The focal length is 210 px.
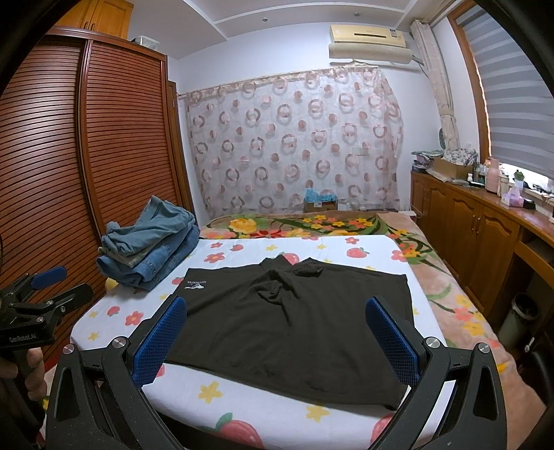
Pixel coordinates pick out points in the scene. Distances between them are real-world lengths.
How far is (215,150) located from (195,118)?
45.2 centimetres

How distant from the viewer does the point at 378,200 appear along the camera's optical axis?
6.046ft

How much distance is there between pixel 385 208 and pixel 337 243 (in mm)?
1742

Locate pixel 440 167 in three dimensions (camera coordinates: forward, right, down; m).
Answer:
(1.243, 1.296, -0.574)

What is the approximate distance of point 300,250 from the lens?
0.40m

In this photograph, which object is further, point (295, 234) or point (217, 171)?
point (217, 171)

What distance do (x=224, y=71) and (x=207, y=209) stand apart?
1547mm

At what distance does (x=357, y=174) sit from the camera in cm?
183.0

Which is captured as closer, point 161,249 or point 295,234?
point 161,249

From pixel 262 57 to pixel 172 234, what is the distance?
6.866ft

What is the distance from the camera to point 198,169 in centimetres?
217.2

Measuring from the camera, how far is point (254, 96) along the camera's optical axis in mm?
1764

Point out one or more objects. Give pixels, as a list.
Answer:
- bin (519, 315)

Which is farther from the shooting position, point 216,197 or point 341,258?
point 216,197

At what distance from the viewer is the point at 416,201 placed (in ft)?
5.49

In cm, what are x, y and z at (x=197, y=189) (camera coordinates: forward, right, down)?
(224.9, -82.4, -57.0)

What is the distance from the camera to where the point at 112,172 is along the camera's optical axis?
0.79 metres

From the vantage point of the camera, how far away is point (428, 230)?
1.46 m
